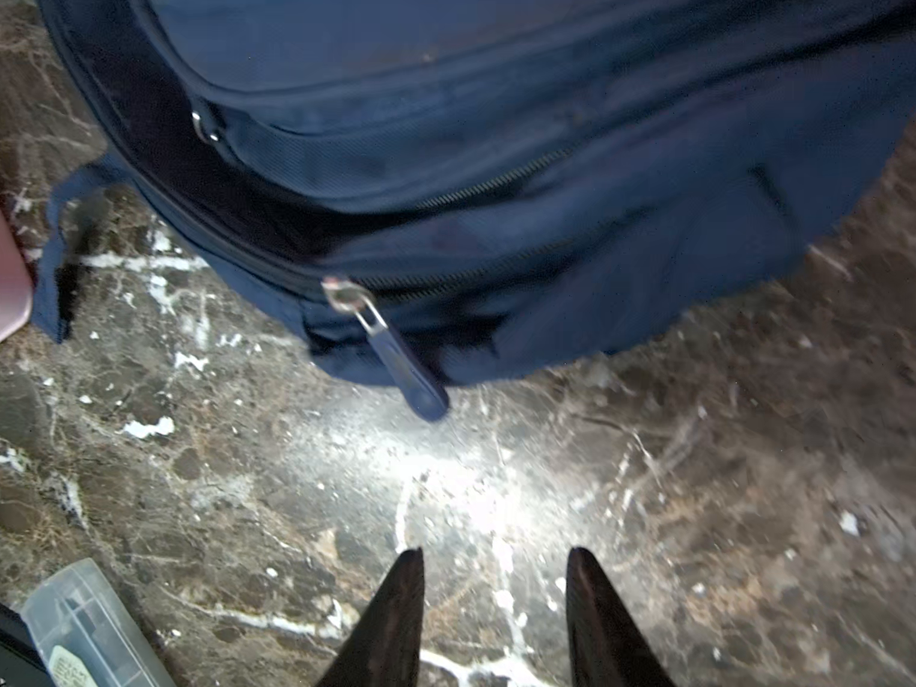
fingertip-to-backpack at 481,91 lateral offset (metres; positive means right)	-0.003
the backpack at 481,91 offset from the gripper tips along pointing direction (metres)	0.067
